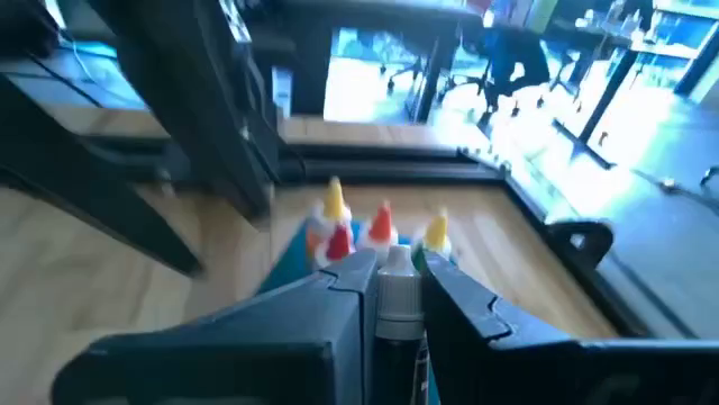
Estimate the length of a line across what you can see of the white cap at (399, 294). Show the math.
Real span ≈ 2.6 cm
Edge pixels: (399, 245), (399, 340)
Span in the image = 340 - 245 = 95 px
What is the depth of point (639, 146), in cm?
301.6
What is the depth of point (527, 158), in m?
2.614
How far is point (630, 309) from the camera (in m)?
0.348
